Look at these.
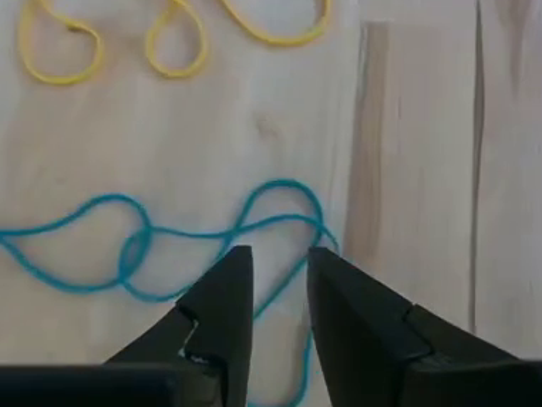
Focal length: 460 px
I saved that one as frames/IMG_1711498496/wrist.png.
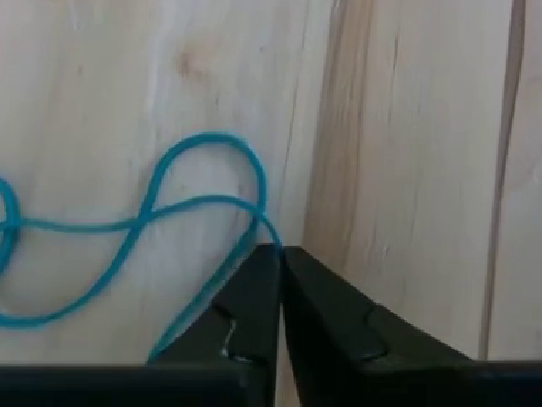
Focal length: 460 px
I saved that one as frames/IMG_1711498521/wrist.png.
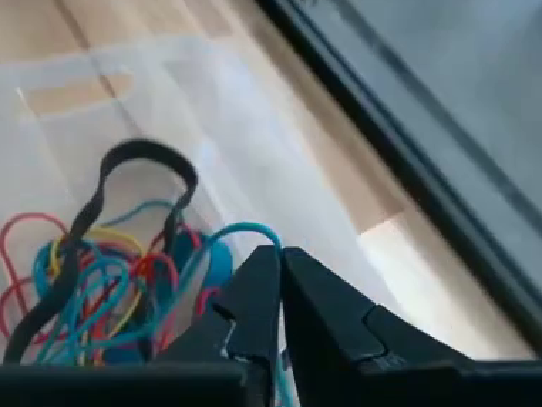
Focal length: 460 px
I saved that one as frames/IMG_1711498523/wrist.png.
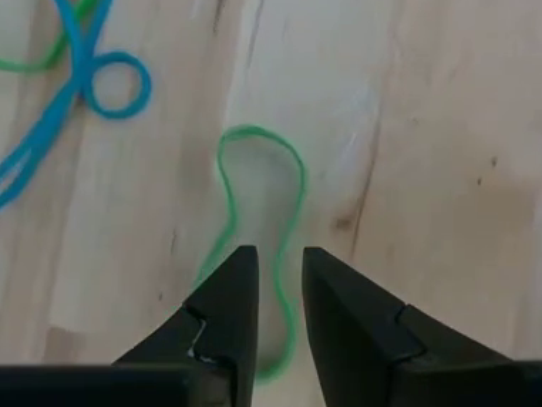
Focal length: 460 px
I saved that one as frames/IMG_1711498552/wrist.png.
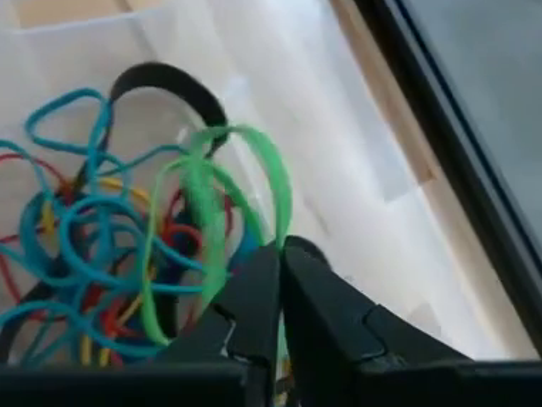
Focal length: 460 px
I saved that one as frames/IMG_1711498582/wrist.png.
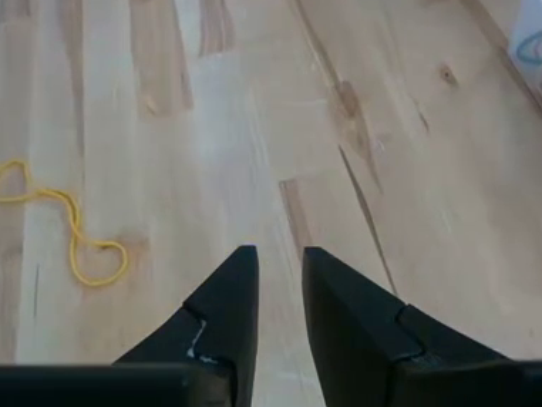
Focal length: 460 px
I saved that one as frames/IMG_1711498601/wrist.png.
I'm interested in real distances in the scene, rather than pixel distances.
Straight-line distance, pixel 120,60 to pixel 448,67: 251 millimetres.
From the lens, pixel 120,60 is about 371 millimetres away.
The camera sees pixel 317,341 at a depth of 92 millimetres.
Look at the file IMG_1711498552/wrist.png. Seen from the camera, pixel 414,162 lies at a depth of 132 millimetres.
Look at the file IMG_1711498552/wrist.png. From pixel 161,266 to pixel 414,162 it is 79 millimetres.
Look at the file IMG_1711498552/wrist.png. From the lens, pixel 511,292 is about 127 millimetres away.
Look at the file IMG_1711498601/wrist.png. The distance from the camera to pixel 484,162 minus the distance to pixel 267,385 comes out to 39 millimetres.
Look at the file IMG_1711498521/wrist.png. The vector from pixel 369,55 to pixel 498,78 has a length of 31 millimetres.
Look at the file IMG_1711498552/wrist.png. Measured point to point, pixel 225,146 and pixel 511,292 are 89 millimetres apart.
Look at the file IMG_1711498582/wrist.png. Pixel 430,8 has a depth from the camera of 1722 millimetres.
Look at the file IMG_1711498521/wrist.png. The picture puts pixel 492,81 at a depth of 113 millimetres.
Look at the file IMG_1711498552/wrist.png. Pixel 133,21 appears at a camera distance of 143 millimetres.
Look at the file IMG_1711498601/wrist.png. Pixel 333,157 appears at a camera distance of 296 millimetres.
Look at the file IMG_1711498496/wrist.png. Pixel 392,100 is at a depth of 176 millimetres.
